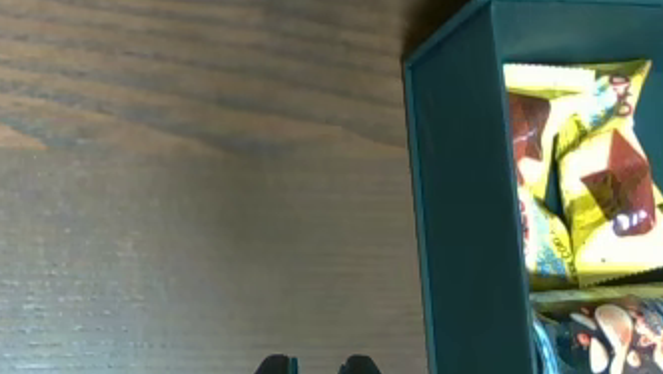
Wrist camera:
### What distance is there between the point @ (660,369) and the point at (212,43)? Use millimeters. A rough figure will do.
Approximately 221 mm

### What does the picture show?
A dark teal box holding yellow snack packets and another printed packet sits on a brown wood-grain surface.

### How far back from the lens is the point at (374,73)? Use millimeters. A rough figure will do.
Approximately 306 mm

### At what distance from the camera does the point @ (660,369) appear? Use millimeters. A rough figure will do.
Approximately 239 mm

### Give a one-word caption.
Snacks

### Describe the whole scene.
A brown wood-grain surface fills the left and middle of the view, with nothing lying on it there. On the right is a dark teal box, partly out of frame, holding shiny yellow packets with a darker printed packet below them. Two dark tips, likely the gripper's, show at the bottom edge.

